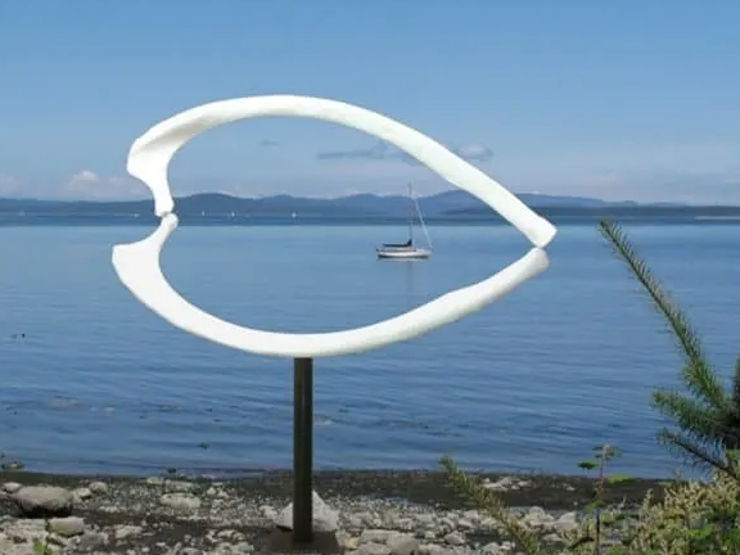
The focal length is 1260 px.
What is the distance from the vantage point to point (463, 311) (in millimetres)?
6488

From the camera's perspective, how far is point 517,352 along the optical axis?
75.9 feet

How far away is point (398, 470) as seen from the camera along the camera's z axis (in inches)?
505

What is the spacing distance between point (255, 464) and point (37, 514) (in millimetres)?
3789

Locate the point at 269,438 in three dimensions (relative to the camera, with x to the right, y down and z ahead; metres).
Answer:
(-1.18, 1.89, 14.73)

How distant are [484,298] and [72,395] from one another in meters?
12.9

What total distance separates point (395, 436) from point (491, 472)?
7.47ft

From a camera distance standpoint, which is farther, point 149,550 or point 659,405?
point 149,550

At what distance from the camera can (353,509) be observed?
10.7 meters

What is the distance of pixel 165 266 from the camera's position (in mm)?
57602

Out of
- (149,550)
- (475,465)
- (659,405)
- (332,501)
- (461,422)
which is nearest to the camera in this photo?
(659,405)

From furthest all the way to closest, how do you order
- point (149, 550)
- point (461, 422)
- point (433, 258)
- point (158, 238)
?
point (433, 258) → point (461, 422) → point (149, 550) → point (158, 238)

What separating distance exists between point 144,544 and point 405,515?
2269 mm

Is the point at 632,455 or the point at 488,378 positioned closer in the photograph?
the point at 632,455

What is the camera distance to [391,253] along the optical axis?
64745 millimetres

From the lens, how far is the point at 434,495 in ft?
37.3

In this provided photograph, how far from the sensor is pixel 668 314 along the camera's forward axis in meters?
2.99

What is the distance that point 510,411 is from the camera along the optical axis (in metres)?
16.7

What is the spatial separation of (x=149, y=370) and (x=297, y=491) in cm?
1274

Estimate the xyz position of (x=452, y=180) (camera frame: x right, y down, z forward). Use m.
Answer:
(0.42, -0.49, 6.30)

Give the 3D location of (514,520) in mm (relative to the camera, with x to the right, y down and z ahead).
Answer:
(360, 606, 3127)

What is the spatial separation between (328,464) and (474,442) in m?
2.11

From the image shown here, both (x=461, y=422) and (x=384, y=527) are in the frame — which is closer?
(x=384, y=527)
